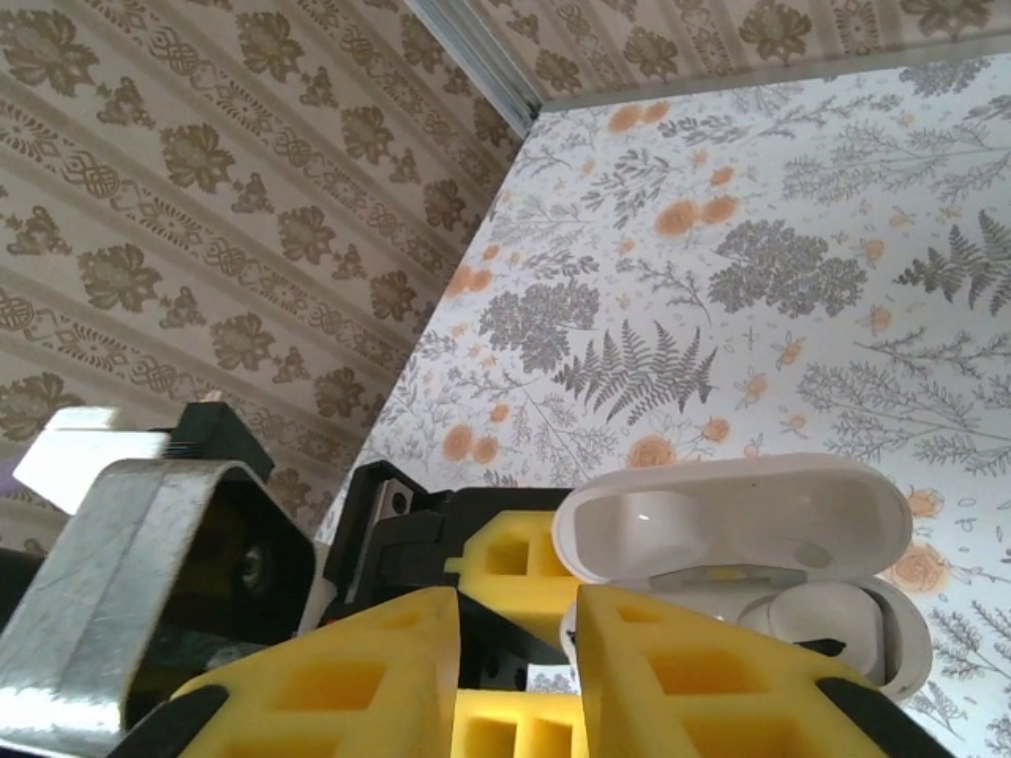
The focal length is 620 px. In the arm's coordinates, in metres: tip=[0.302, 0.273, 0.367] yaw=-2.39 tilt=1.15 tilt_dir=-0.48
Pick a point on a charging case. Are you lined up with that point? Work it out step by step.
Charging case: at (711, 537)
Going straight down, the gripper lands at: (905, 739)
Offset right in the image ≈ 0.019 m (measured parallel to the ground, though from here the point appears left of the landing spot)
Offset up in the image ≈ 0.018 m
Image right, in the arm's axes = (cos(yaw), sin(yaw)) = (cos(-2.39), sin(-2.39)) = (-0.731, -0.683)
Image up, in the arm's axes = (-sin(yaw), cos(yaw)) = (0.683, -0.731)
Move = offset right · image right + offset up · image up = 0.019 · (-0.731, -0.683) + 0.018 · (0.683, -0.731) = (-0.002, -0.026) m
Goal = tip + move = (0.302, 0.273) + (-0.002, -0.026) = (0.300, 0.247) m
Distance to move = √((-0.002)² + (-0.026)²) = 0.026 m
Lined up (within 0.02 m)? 0.026 ≥ 0.02, so no
